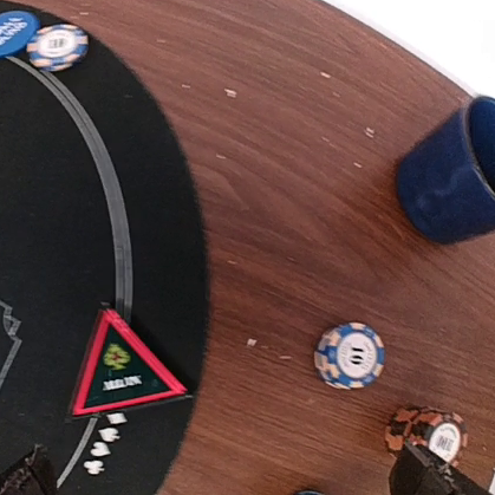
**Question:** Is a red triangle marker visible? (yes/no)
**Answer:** Yes.

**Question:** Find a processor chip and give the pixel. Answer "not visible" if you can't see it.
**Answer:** not visible

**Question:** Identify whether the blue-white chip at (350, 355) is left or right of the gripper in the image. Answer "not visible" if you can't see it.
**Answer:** right

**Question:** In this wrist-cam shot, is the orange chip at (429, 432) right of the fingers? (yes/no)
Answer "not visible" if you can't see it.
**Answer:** Yes.

